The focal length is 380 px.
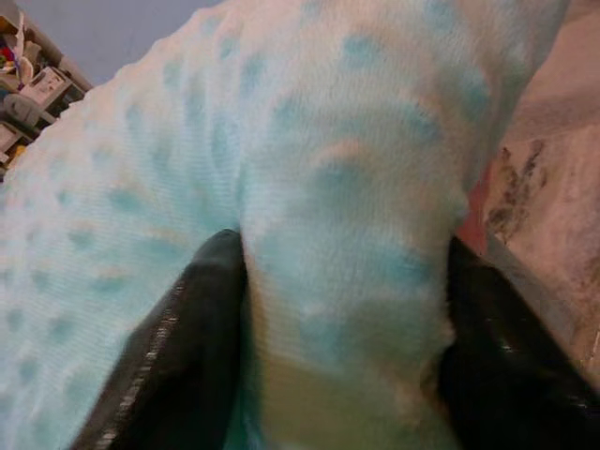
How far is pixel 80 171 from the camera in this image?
13.2 centimetres

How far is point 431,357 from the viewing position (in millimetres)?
69

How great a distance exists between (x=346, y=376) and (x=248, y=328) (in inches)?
0.86

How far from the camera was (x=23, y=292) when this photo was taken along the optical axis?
0.12 metres

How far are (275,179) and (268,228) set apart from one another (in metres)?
0.01

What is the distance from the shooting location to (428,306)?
6.8cm

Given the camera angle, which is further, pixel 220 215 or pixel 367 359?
pixel 220 215

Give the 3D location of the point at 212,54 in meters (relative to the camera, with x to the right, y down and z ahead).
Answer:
(-0.026, -0.050, 0.114)

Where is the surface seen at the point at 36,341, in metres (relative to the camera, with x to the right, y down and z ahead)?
(-0.076, 0.034, 0.110)

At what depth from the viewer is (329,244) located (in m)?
0.07

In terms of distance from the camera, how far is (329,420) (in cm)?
6.8

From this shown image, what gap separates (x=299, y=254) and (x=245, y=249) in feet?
0.05

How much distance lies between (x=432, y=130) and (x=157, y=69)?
3.96 inches

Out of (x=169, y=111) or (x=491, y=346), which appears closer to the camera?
(x=491, y=346)

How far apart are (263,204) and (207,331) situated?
2.7cm

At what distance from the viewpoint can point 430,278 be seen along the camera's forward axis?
0.07 meters

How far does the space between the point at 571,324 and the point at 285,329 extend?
529 mm

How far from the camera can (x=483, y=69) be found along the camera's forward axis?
3.50 inches

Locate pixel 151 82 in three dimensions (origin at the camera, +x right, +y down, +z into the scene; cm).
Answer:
(-5.0, -4.8, 12.9)

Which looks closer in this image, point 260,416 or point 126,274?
point 260,416

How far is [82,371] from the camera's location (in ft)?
0.32

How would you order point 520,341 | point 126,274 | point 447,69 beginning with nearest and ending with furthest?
point 520,341 < point 447,69 < point 126,274

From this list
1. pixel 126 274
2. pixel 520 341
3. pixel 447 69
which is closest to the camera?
pixel 520 341
